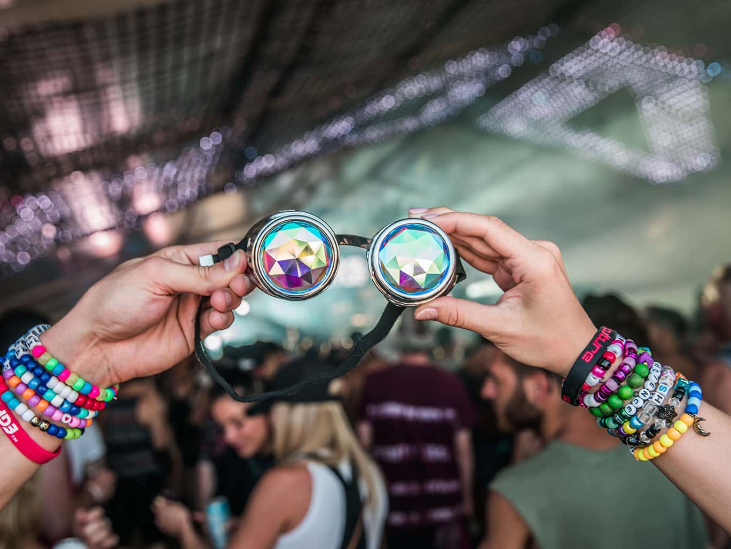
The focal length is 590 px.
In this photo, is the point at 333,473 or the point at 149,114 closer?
the point at 333,473

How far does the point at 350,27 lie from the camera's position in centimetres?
296

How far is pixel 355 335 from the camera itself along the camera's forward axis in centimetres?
108

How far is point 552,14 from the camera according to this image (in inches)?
166

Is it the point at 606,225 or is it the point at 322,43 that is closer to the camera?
the point at 322,43

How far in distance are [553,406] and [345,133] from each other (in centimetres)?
327

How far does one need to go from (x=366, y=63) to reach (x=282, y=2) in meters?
1.24

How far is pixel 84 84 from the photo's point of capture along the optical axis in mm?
2658

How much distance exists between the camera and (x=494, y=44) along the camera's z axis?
440 cm

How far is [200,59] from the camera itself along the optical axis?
2821 mm

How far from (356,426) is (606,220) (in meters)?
3.96

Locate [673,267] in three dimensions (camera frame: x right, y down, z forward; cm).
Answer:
(309, -7, 589)

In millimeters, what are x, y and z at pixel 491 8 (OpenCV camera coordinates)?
(737, -1553, 3431)

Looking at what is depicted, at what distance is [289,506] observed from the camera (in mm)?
1883

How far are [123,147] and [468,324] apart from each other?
3184 mm

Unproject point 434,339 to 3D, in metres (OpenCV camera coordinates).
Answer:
(0.62, 0.58, 5.26)

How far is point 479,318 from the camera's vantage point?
0.99m

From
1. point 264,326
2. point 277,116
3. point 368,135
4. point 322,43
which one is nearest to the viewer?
point 322,43

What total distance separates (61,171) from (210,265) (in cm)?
301

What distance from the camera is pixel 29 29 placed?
2.09 metres

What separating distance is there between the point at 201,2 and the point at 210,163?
202 cm

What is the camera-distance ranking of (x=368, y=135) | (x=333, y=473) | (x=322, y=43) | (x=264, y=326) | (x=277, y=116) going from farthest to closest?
(x=264, y=326), (x=368, y=135), (x=277, y=116), (x=322, y=43), (x=333, y=473)

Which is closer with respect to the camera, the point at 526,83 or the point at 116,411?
the point at 116,411
